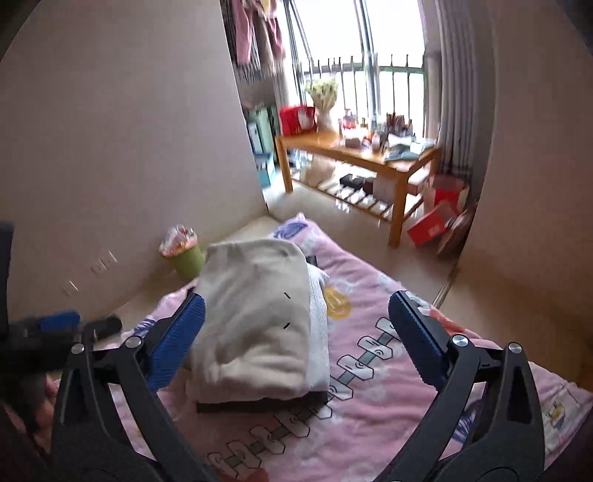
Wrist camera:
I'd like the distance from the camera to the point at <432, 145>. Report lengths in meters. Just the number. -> 1.16
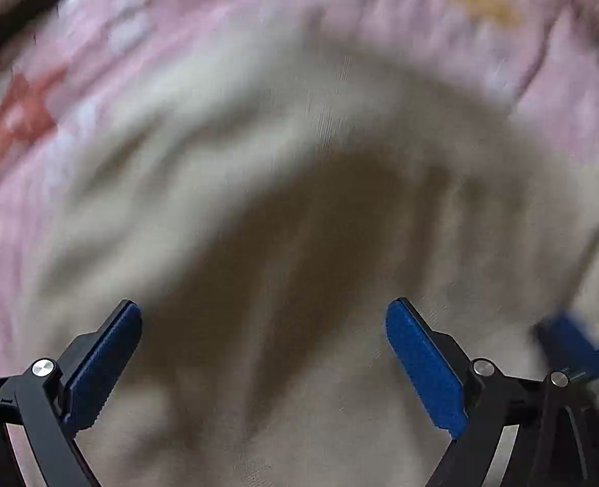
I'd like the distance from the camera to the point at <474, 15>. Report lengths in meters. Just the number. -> 0.26
